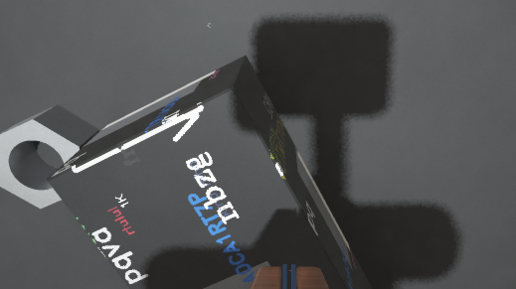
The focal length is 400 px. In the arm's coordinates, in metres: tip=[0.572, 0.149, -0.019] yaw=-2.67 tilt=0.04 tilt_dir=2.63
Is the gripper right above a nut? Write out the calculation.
Nut: at (25, 159)
Spot straight below the gripper: (286, 187)
Offset right in the image: about -0.123 m
Offset up in the image: about -0.009 m, ignoring height (the point only appears above the landing spot because of the viewpoint)
Image right, in the arm's axes = (cos(yaw), sin(yaw)) = (cos(-2.67), sin(-2.67)) = (-0.891, -0.454)
Image up, in the arm's axes = (-sin(yaw), cos(yaw)) = (0.454, -0.891)
Move = offset right * image right + offset up * image up = -0.123 * (-0.891, -0.454) + (-0.009) * (0.454, -0.891) = (0.106, 0.064) m
Target = tip + move = (0.572, 0.149) + (0.106, 0.064) = (0.678, 0.213) m
Length of the move = sqrt(0.106^2 + 0.064^2) = 0.124 m
Lined up (within 0.02 m)? 0.124 >= 0.02, so no
